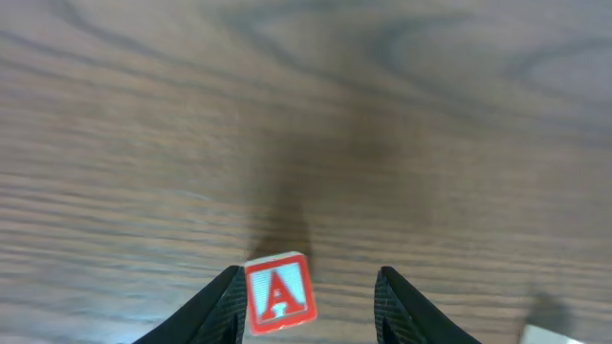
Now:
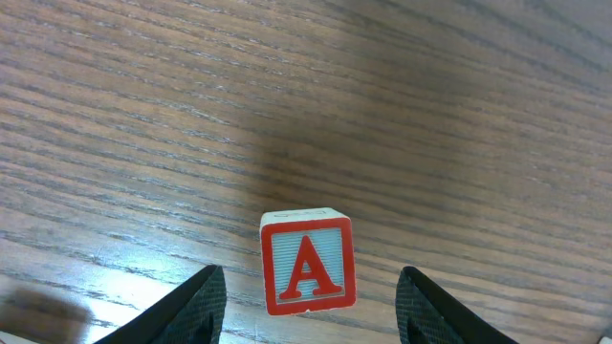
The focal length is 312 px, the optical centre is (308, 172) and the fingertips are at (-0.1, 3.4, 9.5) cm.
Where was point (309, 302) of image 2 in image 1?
[282, 319]
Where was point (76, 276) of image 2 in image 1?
[104, 332]
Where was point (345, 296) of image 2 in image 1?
[308, 312]
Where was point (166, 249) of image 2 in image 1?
[174, 301]
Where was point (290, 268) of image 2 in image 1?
[266, 296]
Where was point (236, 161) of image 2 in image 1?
[222, 227]
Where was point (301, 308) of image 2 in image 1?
[277, 324]
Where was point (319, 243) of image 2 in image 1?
[285, 274]
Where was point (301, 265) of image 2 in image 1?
[273, 292]
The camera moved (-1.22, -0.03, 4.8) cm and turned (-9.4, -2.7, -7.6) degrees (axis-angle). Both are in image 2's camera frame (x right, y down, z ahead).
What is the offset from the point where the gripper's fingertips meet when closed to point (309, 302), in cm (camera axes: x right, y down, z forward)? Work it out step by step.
In image 1: (282, 319)
Lens distortion: small
Without the rotation = (282, 319) rotated by (9.4, 2.7, 7.6) degrees = (283, 257)
Parallax in y = 257 - 302 = -45 px
Pixels from centre = 257 - 172 = 85 px
Depth = (focal length * move down - pixels from centre * move ahead) / parallax = (312 * (-0.03) - 85 * 4.8) / (-45) = (-9.36 - 408) / (-45) = -417.36 / (-45) = 9.3 cm
Right of the camera = (x - centre x) * depth / focal length = (309 - 308) * 9.3 / 312 = 0.0 cm
Down from the camera = (y - centre y) * depth / focal length = (302 - 172) * 9.3 / 312 = 3.9 cm
From the fingertips = (right, down, depth) - fingertips = (0.0, 3.9, 9.3) - (-0.1, 3.4, 9.5) = (0.1, 0.5, -0.2) cm
Between the fingers? yes
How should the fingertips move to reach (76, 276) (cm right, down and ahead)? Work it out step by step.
In image 1: (104, 332)
Lens distortion: small
Without the rotation = (104, 332) rotated by (9.4, 2.7, 7.6) degrees = (121, 244)
Parallax in x = 121 - 76 = 45 px
Pixels from centre = 121 - 308 = -187 px
Depth = (focal length * move right - pixels from centre * move ahead) / parallax = (312 * (-1.22) - (-187) * 4.8) / 45 = (-380.64 - (-897.6)) / 45 = 516.96 / 45 = 11.5 cm
Right of the camera ≈ -8.7 cm
Down from the camera ≈ 3.9 cm
From the fingertips = (right, down, depth) - fingertips = (-8.7, 3.9, 11.5) - (-0.1, 3.4, 9.5) = (-8.6, 0.5, 2.0) cm
Between the fingers? no
